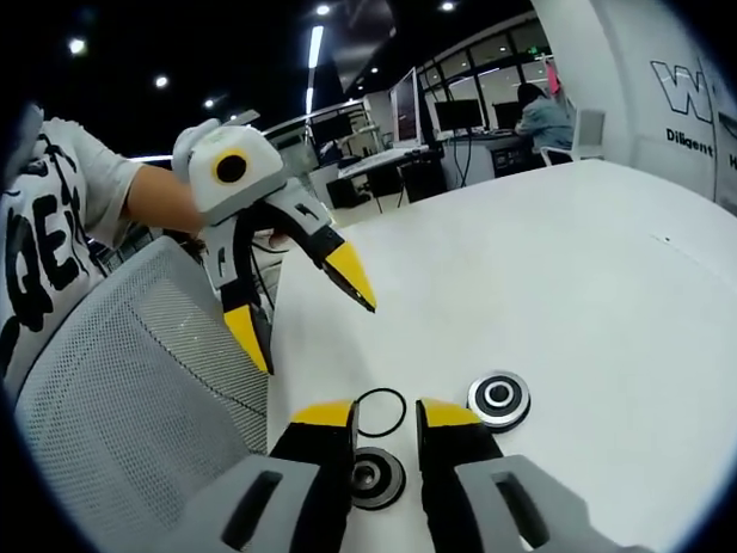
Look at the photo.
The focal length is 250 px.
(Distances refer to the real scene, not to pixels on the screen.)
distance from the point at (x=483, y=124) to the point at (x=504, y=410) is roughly 103.6 inches
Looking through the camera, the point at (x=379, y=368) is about 8.1 inches away.
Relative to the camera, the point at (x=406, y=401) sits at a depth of 6.7 inches.
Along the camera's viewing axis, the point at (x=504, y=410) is 4.8 inches out.
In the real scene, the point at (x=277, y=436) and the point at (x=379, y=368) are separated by 4.2 inches, point to point.
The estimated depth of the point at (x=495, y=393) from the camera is 5.2 inches.
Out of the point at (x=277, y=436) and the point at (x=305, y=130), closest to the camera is the point at (x=277, y=436).
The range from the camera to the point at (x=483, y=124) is 77.4 inches.
